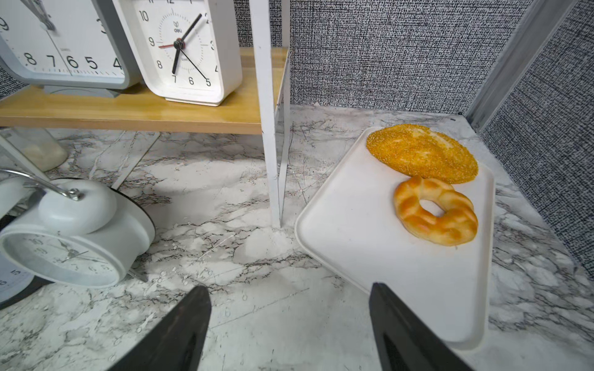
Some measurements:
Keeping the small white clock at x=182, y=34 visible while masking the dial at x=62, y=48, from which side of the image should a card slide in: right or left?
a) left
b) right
a
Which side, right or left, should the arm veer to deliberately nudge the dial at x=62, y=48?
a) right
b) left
b
